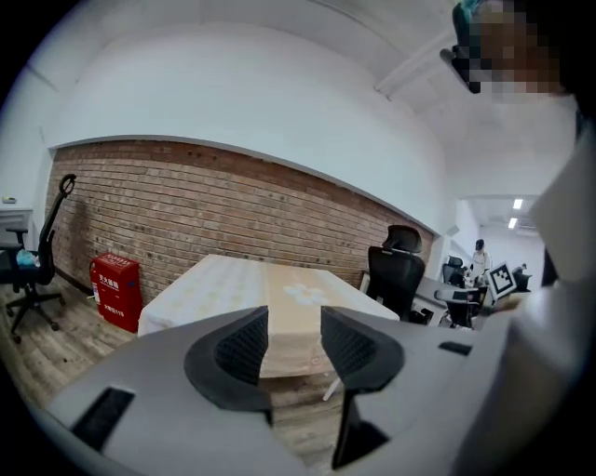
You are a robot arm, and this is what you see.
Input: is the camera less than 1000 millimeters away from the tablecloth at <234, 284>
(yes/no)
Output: Yes.
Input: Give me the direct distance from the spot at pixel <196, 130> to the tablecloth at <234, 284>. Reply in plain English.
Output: My estimate is 973 millimeters.
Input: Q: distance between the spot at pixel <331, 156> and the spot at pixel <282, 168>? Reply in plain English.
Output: I'd say 384 millimeters.
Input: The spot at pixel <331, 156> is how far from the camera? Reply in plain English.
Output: Close to 961 millimeters.
